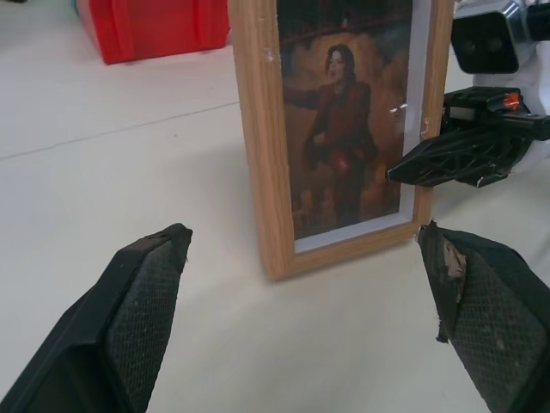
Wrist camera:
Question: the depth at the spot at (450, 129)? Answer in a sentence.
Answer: The range from the camera to the spot at (450, 129) is 0.209 m.

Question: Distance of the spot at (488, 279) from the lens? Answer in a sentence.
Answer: In camera coordinates, the spot at (488, 279) has a depth of 0.070 m.

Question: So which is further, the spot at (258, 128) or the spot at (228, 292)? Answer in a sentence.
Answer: Ranking the spot at (258, 128) and the spot at (228, 292) by depth, the farther comes out as the spot at (228, 292).

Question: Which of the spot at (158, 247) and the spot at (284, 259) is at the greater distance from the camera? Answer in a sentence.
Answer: In terms of distance to the camera, between the spot at (158, 247) and the spot at (284, 259) the larger belongs to the spot at (284, 259).

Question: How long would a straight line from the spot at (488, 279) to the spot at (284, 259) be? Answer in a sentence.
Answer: The spot at (488, 279) and the spot at (284, 259) sit about 0.119 m from each other.

